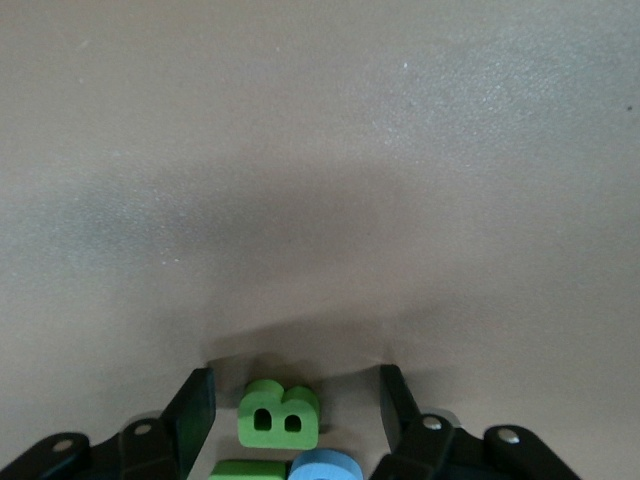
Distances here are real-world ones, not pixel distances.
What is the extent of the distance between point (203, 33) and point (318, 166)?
59 millimetres

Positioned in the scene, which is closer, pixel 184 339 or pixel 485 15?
pixel 485 15

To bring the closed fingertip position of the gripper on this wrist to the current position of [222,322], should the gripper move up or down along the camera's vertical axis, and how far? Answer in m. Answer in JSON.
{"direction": "up", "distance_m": 0.028}

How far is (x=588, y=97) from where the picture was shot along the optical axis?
12.7 centimetres

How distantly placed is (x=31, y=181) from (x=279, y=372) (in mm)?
119

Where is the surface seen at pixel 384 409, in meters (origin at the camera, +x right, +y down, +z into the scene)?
(0.023, 0.064, 0.146)

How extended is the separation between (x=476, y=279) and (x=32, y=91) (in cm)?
17.4

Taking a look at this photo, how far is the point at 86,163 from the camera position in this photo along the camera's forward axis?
0.464 feet

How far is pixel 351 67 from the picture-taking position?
130mm

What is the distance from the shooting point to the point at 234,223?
14.2cm

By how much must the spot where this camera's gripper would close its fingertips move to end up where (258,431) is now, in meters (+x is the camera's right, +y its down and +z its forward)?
(-0.014, 0.014, -0.015)

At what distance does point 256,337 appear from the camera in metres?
0.151

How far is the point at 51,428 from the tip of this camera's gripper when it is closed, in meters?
0.107

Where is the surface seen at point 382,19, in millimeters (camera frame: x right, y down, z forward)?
(20, -73, 127)

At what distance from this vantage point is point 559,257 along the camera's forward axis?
0.451 ft

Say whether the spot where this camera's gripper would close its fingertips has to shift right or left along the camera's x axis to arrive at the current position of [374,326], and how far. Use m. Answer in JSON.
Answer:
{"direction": "right", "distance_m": 0.031}

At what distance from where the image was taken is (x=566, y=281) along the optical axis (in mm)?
139

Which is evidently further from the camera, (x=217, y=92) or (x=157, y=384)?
(x=157, y=384)

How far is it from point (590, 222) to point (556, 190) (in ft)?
0.056

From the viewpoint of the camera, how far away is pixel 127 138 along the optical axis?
0.139 metres

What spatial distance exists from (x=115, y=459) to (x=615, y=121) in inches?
7.27

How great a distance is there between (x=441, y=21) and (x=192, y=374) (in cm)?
15.2

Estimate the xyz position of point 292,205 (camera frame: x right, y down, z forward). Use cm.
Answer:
(-1.1, -1.3, 14.0)

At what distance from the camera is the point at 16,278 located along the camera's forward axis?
0.152 m
